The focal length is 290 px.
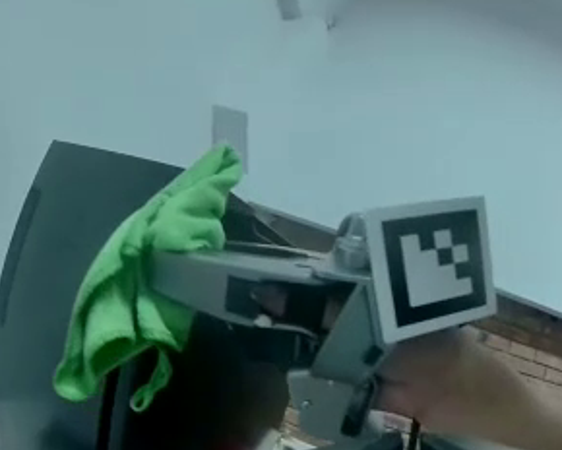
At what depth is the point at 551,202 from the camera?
77.1cm

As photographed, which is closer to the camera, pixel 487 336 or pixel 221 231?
pixel 221 231

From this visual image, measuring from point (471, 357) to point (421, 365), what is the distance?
33 millimetres

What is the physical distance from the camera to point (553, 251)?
0.718 metres

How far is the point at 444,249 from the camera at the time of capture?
0.395 ft

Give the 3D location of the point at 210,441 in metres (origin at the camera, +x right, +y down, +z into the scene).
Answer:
(-0.111, 0.258, 0.330)

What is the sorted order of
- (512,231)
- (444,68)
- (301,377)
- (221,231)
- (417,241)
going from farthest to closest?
(444,68)
(512,231)
(221,231)
(301,377)
(417,241)

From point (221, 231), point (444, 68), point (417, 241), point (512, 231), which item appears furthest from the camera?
point (444, 68)

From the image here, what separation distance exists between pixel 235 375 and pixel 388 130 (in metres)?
1.000

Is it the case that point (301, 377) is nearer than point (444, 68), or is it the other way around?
point (301, 377)

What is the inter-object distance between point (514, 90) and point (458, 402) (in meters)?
1.394

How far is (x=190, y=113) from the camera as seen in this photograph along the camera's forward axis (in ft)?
3.277

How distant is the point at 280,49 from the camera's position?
113.0 centimetres

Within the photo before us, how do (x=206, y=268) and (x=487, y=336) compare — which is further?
(x=487, y=336)

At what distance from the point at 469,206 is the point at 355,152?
999 mm

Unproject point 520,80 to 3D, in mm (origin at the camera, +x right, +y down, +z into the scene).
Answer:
(962, -717, 974)

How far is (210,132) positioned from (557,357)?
1.549 m

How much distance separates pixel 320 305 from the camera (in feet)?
0.468

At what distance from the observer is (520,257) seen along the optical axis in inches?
29.77

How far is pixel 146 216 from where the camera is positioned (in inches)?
6.58

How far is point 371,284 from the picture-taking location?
124mm

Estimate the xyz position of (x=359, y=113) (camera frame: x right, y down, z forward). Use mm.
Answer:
(278, -444, 1127)
